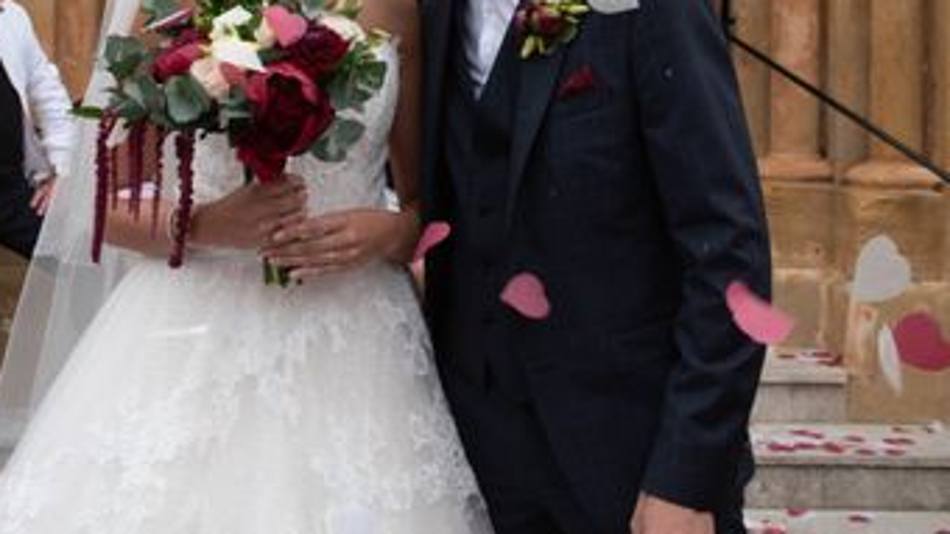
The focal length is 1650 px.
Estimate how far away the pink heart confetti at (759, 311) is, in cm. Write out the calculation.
Opposite edges: (725, 291), (787, 338)
Real size: about 10.9 cm
Size in the image = sqrt((787 - 725)^2 + (338 - 291)^2) = 78 px
Distance = focal length * real size / size in the image = 1650 * 10.9 / 78 = 230.6 cm
